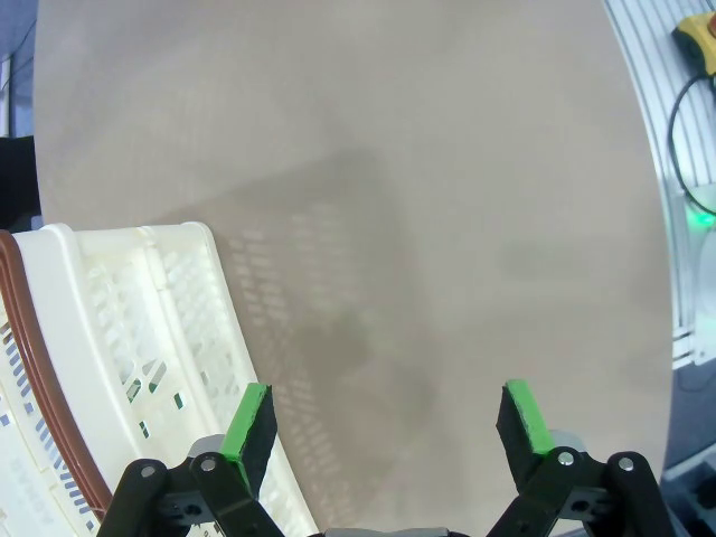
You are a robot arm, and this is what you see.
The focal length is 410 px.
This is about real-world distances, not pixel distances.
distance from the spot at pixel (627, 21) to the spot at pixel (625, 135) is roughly 271 mm
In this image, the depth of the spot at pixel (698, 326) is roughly 405 mm.
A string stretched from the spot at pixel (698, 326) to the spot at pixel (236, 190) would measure 583 mm.
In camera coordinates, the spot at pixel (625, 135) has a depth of 276 mm.
